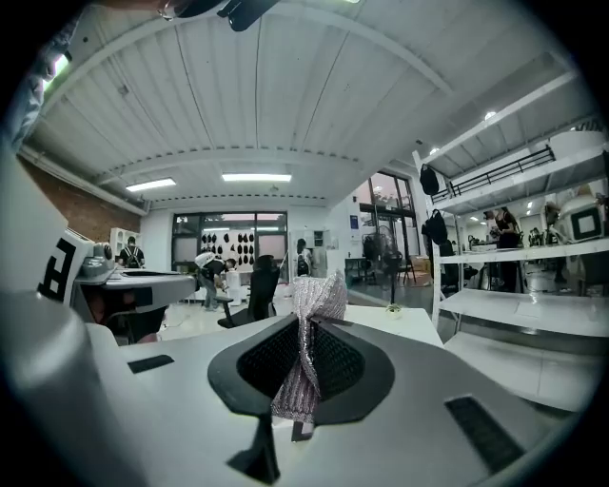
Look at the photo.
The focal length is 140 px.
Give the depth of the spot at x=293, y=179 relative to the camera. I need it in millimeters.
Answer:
3035 mm.
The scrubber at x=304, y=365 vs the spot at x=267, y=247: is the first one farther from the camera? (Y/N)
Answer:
N.
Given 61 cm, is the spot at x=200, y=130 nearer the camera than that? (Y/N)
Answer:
N.
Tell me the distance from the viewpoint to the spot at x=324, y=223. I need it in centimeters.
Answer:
417.7 cm.
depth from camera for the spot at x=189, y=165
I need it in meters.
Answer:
2.041 m.
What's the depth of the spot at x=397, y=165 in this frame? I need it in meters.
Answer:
4.627 m.
